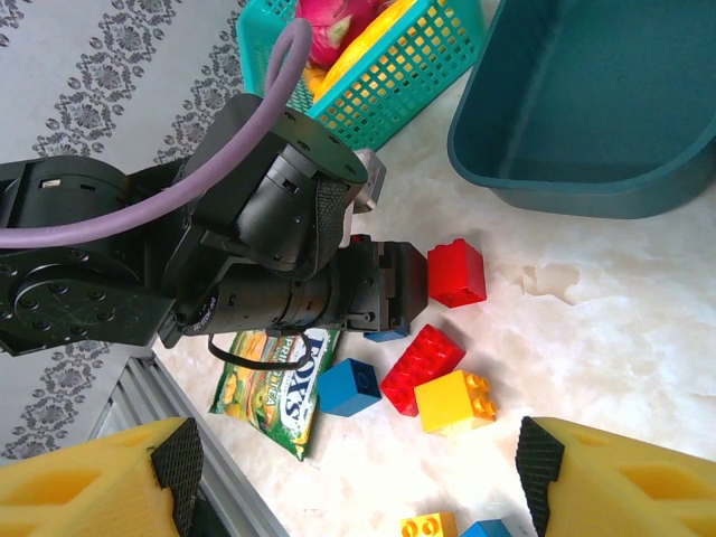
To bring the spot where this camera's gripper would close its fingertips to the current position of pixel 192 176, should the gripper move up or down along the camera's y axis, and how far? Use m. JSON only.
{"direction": "up", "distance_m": 0.070}

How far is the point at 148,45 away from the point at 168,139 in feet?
0.414

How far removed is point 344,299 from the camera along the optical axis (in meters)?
0.290

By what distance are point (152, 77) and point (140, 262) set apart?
21.57 inches

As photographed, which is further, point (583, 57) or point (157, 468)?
point (583, 57)

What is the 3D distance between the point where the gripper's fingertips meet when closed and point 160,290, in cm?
13.3

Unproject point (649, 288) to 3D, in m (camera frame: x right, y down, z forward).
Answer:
(0.175, 0.009, 0.262)

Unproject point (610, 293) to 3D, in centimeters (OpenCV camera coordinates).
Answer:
(15.9, 1.3, 27.5)

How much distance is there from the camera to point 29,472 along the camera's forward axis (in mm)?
67

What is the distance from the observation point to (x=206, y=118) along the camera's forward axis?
0.679 m

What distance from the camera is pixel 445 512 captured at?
0.294 metres

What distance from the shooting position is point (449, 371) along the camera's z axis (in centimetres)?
32.4

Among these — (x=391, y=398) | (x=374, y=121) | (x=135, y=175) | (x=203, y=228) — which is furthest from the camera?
(x=374, y=121)

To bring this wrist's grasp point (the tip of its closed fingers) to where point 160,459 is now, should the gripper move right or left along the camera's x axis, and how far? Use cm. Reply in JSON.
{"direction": "left", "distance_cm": 3.5}

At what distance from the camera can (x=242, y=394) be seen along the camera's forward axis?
43.3 centimetres

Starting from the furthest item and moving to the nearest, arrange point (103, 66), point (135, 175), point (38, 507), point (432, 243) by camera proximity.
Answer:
1. point (103, 66)
2. point (432, 243)
3. point (135, 175)
4. point (38, 507)

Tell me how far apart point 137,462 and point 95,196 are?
5.98 inches

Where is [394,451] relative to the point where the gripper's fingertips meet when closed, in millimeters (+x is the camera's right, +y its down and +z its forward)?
(27, 101, 242)

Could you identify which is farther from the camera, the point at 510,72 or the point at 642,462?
the point at 510,72

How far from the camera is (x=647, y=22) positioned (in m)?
0.320

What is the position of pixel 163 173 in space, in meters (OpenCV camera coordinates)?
(-0.098, -0.050, 0.220)

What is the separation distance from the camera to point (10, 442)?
2.052ft

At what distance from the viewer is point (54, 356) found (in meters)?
0.632

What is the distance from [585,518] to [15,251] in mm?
188

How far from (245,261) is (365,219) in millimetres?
257

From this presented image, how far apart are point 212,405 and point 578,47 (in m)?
0.481

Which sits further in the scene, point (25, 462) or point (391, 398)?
point (391, 398)
